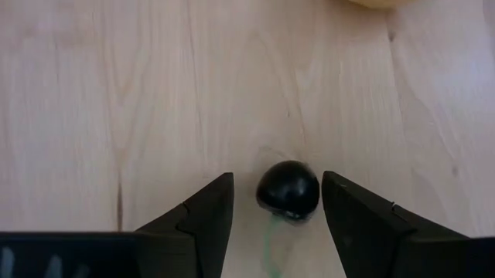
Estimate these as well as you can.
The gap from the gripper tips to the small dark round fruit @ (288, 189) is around 0.010 metres.
